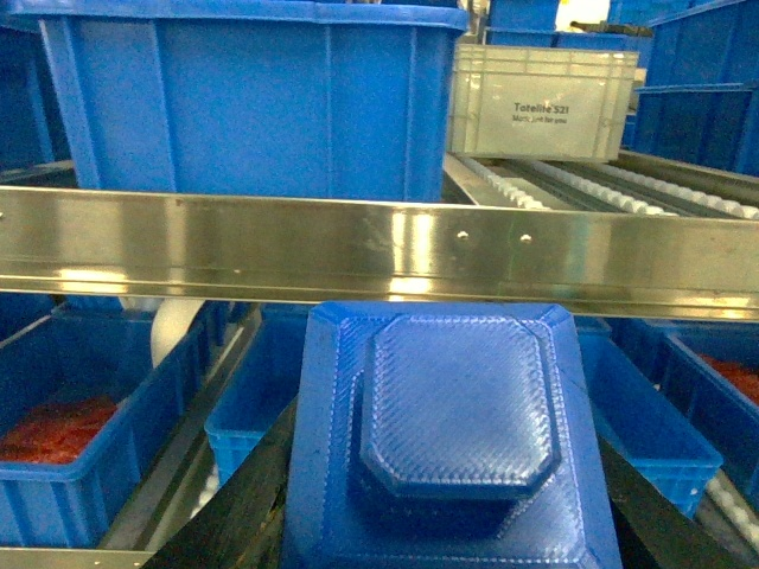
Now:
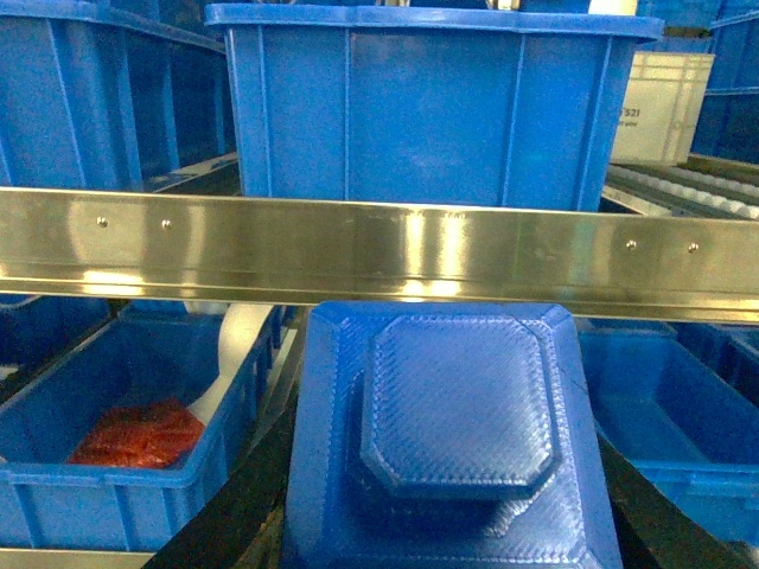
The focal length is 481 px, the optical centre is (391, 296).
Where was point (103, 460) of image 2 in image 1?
[17, 457]
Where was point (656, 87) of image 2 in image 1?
[583, 83]
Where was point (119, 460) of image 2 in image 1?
[32, 456]
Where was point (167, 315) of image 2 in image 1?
[103, 312]
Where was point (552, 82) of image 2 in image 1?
[363, 74]
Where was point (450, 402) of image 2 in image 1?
moved
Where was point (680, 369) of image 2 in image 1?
[611, 365]
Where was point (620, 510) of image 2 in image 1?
on the gripper
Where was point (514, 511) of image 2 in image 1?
moved
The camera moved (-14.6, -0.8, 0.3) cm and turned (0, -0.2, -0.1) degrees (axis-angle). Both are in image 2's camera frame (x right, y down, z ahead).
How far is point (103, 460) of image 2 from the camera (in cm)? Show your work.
In image 1: (17, 457)
Lens distortion: small
Without the rotation = (17, 457) rotated by (0, 0.2, 0.1) degrees = (19, 456)
Parallax in x = 19 - 103 = -84 px
Pixels from centre = 19 - 391 = -372 px
Depth = (focal length * move right - pixels from centre * move ahead) / parallax = (481 * (-14.6) - (-372) * 0.3) / (-84) = (-7022.6 - (-111.6)) / (-84) = -6911 / (-84) = 82.3 cm
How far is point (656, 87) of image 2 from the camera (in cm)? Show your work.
In image 1: (583, 83)
Lens distortion: small
Without the rotation = (583, 83) rotated by (0, 0.2, 0.1) degrees = (585, 83)
Parallax in x = 585 - 656 = -71 px
Pixels from centre = 585 - 391 = 194 px
Depth = (focal length * move right - pixels from centre * move ahead) / parallax = (481 * (-14.6) - 194 * 0.3) / (-71) = (-7022.6 - 58.2) / (-71) = -7080.8 / (-71) = 99.7 cm
